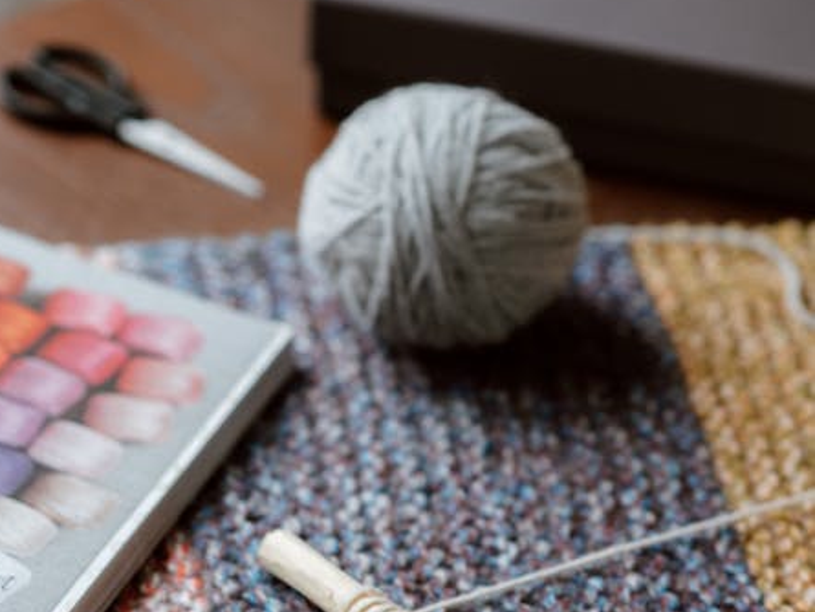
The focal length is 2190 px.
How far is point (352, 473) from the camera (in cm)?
75.4
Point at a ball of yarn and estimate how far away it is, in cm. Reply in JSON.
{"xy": [445, 217], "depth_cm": 74.8}
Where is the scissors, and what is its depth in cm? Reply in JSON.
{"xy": [107, 110], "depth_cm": 88.5}
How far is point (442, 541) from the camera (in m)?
0.732
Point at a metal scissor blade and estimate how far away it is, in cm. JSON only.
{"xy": [187, 154], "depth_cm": 87.7}
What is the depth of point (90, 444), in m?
0.732
